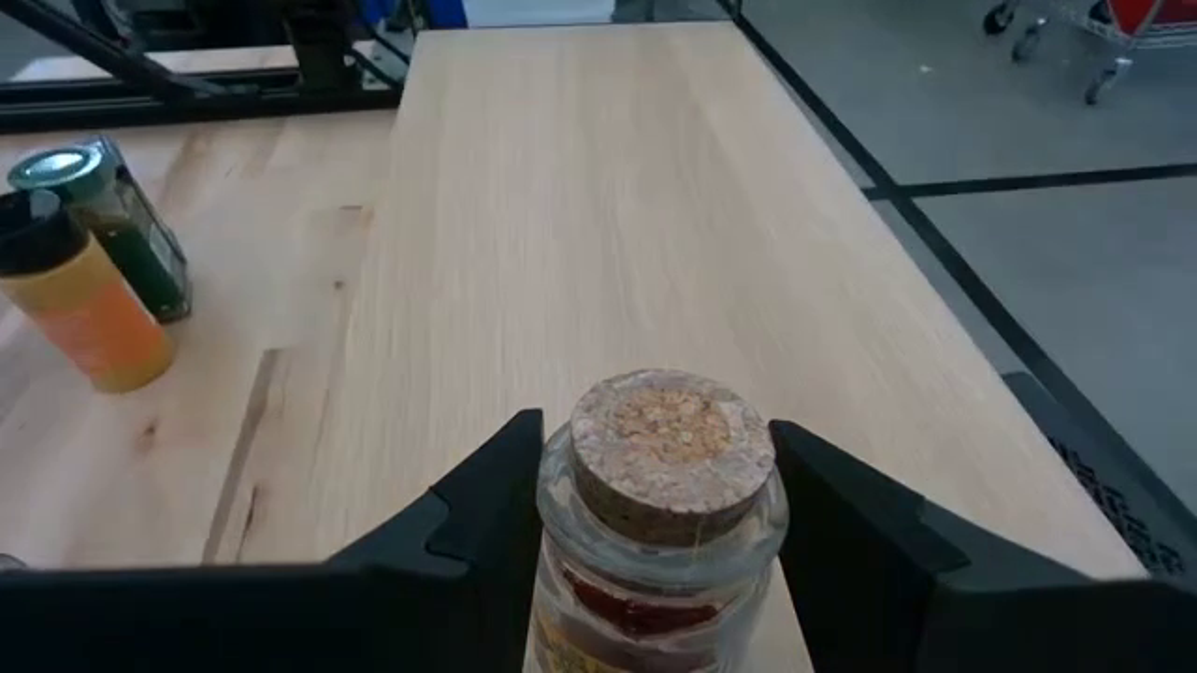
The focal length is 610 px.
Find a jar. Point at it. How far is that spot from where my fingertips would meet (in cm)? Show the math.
Where the fingertips would meet: at (659, 444), depth ≈ 10.9 cm
Jar: at (655, 571), depth ≈ 8.0 cm
Ahead = object depth - fingertip depth = 8.0 - 10.9 = -2.9 cm
Right of the fingertips ≈ -0.3 cm
Down from the fingertips ≈ 1.2 cm
Distance = √(ahead² + right² + down²) = √((-2.9)² + (-0.3)² + 1.2²) = 3.2 cm
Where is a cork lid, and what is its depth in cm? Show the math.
Location: (670, 438)
Edge pixels: (573, 458), (773, 458)
Size in the image = 773 - 573 = 200 px
Physical size ≈ 2.8 cm
Distance from the camera = focal length · physical size / size in the image = 610 · 2.8 / 200 = 8.5 cm
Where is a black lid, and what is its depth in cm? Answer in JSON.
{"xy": [43, 236], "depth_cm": 29.4}
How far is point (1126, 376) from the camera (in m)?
1.400
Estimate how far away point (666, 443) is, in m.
0.087
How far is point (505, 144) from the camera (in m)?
0.275
